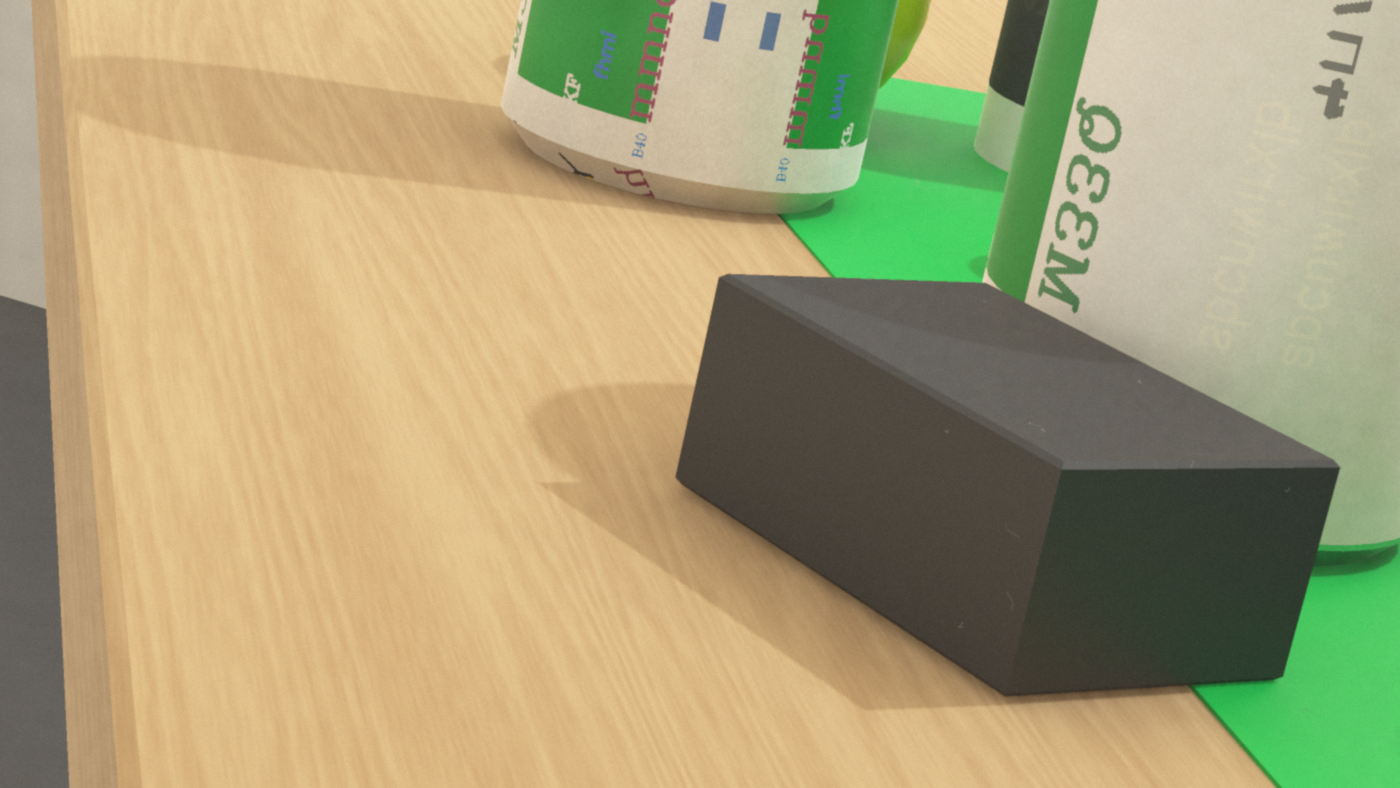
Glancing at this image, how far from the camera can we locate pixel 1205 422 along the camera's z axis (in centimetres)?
44.3

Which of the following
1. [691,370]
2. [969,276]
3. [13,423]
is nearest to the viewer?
[691,370]

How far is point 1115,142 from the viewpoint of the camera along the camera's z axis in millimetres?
487

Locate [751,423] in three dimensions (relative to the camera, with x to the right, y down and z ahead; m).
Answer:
(0.007, 0.004, 0.461)

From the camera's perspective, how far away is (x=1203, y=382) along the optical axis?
486 mm

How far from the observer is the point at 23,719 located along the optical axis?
256.0cm

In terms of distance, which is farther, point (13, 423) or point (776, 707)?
point (13, 423)

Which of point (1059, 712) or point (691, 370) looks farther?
point (691, 370)

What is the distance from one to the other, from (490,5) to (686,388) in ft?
1.00

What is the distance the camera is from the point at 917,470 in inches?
17.02

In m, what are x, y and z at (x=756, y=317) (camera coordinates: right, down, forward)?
(0.008, -0.010, 0.460)

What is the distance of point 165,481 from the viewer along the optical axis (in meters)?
0.43

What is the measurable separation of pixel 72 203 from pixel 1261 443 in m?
0.22

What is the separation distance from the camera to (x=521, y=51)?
2.155 feet

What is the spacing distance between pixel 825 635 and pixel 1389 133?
0.12 metres

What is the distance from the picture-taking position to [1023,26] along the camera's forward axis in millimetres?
741

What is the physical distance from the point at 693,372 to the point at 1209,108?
101mm

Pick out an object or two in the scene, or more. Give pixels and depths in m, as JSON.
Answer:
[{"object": "box", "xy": [1005, 483], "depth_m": 0.419}]
